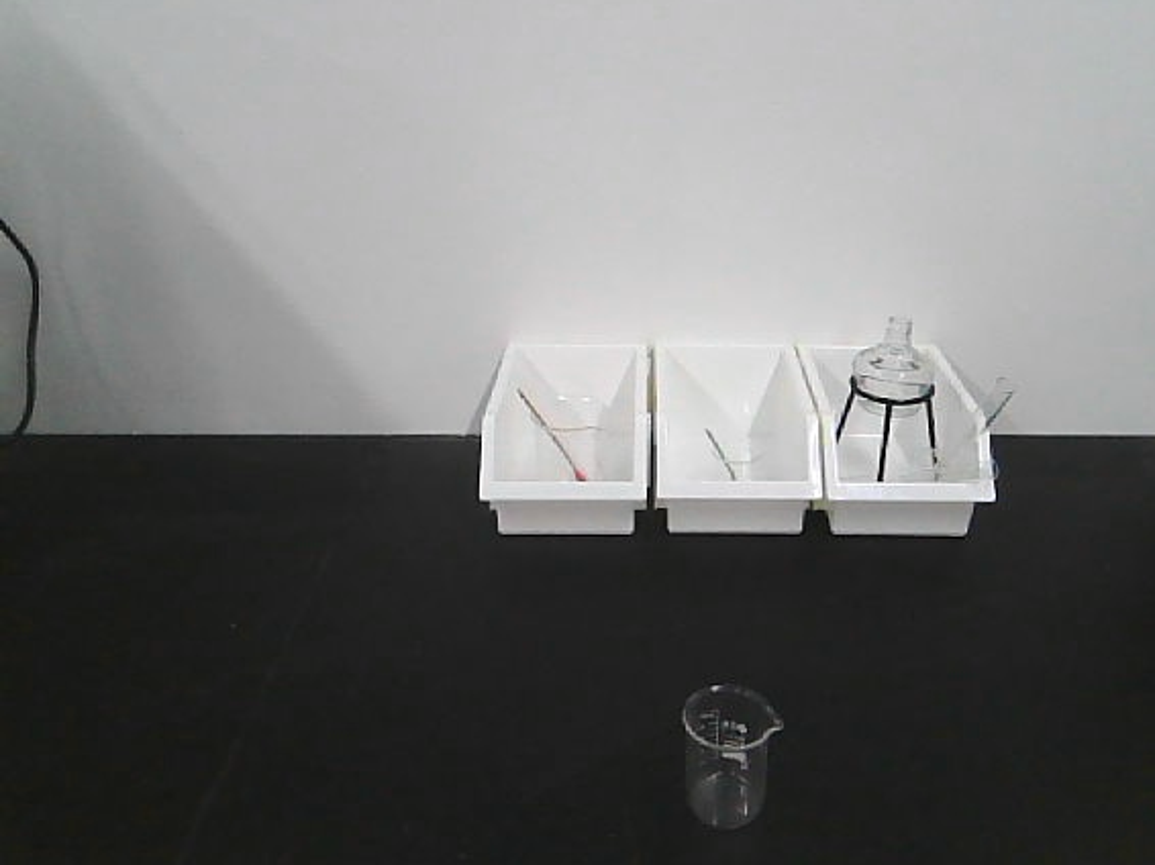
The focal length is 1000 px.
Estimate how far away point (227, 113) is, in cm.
101.2
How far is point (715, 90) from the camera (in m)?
0.997
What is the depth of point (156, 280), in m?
1.083
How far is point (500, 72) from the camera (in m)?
0.989
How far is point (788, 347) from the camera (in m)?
1.099
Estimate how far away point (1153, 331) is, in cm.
110.8
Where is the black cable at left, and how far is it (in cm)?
(33, 304), 107.6 cm
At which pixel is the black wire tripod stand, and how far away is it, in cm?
(923, 398), 105.0 cm
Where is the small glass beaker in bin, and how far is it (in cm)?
(570, 415), 111.7 cm
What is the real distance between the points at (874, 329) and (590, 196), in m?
0.339
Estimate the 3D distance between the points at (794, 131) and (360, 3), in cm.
44.2
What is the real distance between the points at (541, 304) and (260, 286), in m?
0.305
